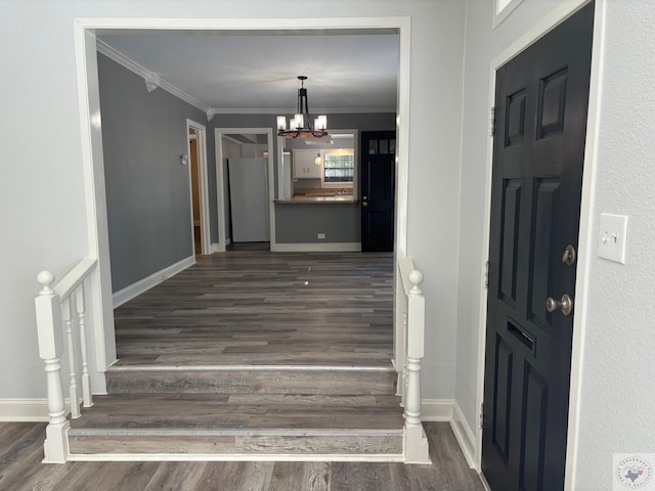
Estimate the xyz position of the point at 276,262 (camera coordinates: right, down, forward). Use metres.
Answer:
(-0.75, 0.25, 6.48)

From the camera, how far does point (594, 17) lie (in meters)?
1.19

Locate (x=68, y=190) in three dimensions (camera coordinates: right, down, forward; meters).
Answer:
(-1.52, -0.32, 2.58)

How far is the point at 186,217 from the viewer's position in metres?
6.24

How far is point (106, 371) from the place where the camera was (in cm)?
269

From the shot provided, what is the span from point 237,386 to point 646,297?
7.43ft

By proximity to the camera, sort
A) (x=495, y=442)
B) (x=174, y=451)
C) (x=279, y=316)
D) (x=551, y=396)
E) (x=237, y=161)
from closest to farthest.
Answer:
(x=551, y=396) → (x=495, y=442) → (x=174, y=451) → (x=279, y=316) → (x=237, y=161)

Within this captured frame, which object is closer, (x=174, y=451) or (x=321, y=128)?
(x=174, y=451)

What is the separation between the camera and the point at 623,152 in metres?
1.08

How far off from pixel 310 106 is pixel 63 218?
5.20m

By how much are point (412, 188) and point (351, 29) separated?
3.19 ft

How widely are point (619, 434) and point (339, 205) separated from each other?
6591 millimetres

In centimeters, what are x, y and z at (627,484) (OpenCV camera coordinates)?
(73, 58, 106)

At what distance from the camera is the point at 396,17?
2457 millimetres

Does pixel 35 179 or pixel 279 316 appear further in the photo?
pixel 279 316

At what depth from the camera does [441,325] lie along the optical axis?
2.68m

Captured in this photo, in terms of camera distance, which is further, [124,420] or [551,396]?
[124,420]

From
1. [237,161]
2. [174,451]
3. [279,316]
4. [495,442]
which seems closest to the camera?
[495,442]

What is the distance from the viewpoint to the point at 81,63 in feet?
8.18

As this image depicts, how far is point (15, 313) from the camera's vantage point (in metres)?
2.70

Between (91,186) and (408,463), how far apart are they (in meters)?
2.36

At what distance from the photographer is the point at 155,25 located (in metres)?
2.48

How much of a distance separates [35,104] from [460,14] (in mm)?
2467
